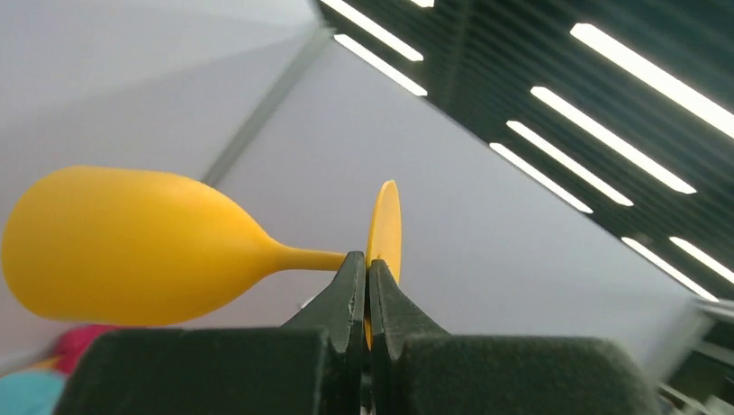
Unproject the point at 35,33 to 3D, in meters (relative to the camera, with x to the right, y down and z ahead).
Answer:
(-0.382, -0.200, 0.447)

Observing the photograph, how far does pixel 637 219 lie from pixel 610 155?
860 millimetres

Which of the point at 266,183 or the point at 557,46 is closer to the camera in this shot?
the point at 266,183

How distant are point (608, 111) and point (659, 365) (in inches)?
68.48

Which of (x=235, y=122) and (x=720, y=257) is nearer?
(x=235, y=122)

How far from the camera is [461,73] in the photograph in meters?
2.487

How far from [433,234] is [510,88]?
6.034ft

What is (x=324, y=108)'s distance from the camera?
3.008 feet

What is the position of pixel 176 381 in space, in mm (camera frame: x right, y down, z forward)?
(-16, 14, 31)

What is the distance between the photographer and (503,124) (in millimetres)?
2735

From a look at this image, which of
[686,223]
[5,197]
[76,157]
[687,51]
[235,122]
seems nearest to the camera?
[5,197]

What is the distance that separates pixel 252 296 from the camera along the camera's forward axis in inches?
35.59

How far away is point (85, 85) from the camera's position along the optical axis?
1.750 ft

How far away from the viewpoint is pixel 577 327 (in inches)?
31.97

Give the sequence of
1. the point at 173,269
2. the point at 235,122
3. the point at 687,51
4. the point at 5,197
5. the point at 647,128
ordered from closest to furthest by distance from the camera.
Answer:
the point at 173,269 < the point at 5,197 < the point at 235,122 < the point at 687,51 < the point at 647,128

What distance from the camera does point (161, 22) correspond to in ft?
1.884

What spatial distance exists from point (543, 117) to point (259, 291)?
220.1 cm

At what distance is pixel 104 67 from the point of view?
0.543m

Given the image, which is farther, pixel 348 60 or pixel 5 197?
pixel 348 60

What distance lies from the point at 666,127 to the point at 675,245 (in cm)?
147.0

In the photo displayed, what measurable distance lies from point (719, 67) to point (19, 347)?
94.63 inches

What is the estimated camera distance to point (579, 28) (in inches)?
68.24

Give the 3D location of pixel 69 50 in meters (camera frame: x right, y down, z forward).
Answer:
(-0.375, -0.198, 0.489)
